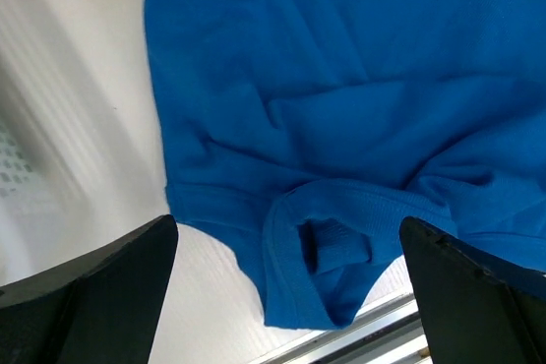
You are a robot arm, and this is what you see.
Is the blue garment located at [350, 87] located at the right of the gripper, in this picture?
yep
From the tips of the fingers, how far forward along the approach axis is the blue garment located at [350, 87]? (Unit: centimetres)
13.1 centimetres
